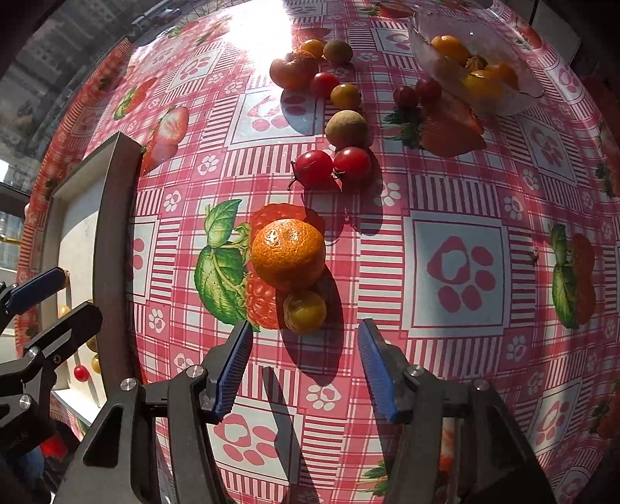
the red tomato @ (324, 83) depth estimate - 5.3 in.
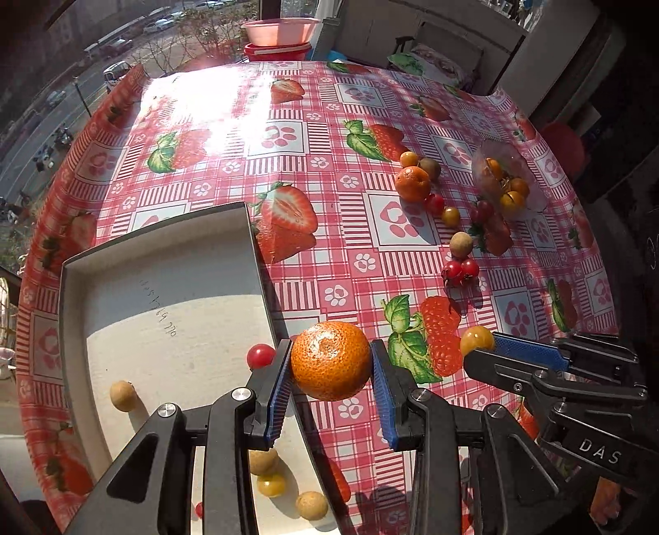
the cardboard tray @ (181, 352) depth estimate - 6.8 in.
